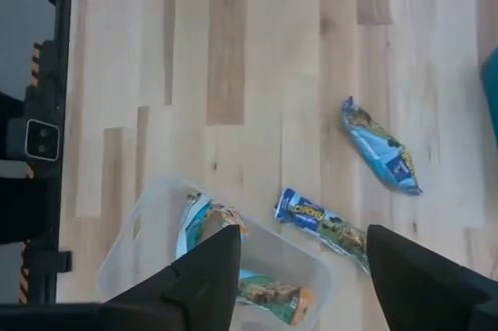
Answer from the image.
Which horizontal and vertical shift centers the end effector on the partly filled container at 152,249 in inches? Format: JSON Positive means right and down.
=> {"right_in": -6.1, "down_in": 6.1}
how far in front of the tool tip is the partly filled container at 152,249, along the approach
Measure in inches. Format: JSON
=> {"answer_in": 9.3}
